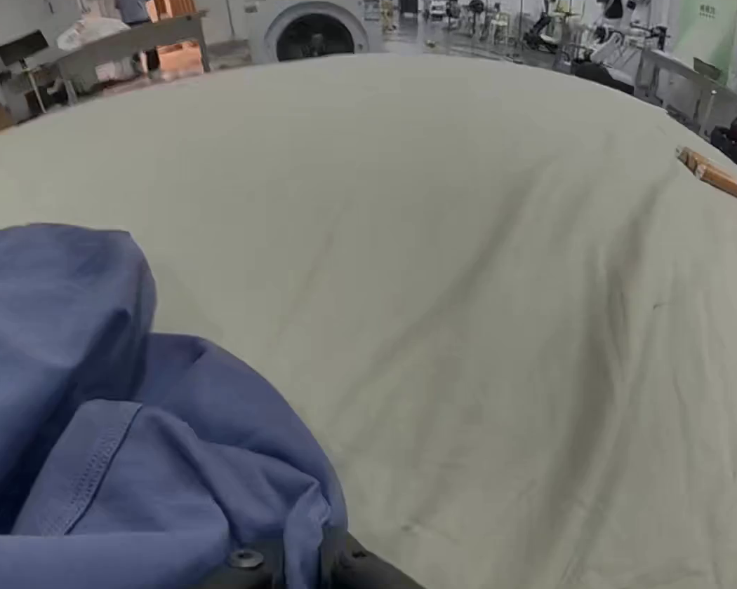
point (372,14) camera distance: 1.53 metres
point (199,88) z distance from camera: 0.56 metres
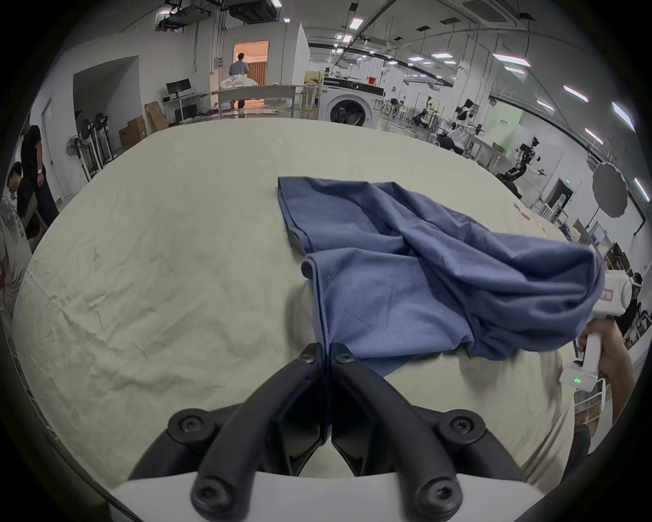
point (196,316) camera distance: 0.15 metres
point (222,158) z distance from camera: 0.35 metres
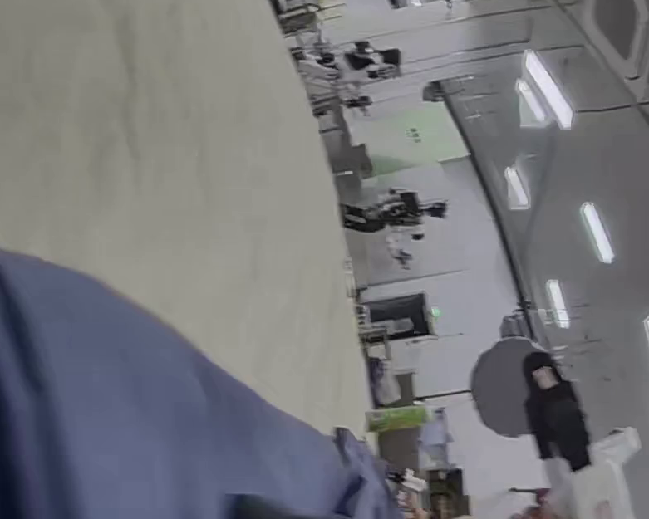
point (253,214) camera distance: 0.39 metres
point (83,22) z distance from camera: 0.17 metres
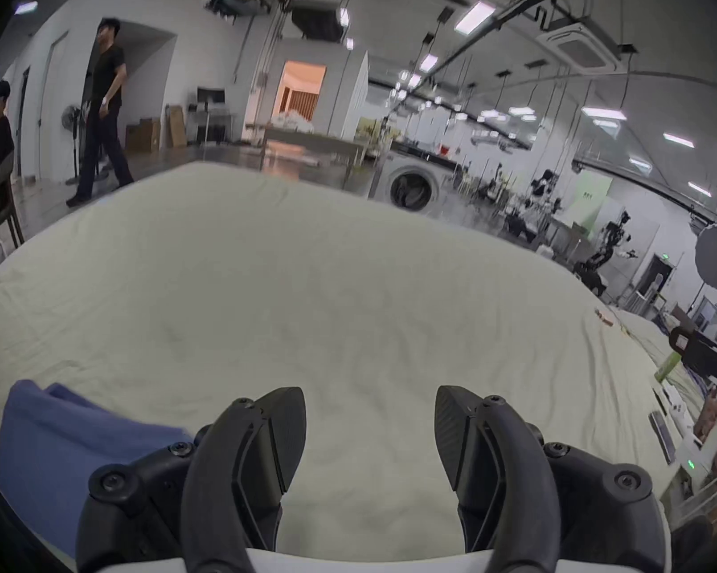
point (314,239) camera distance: 0.56 metres
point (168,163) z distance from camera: 2.78 metres
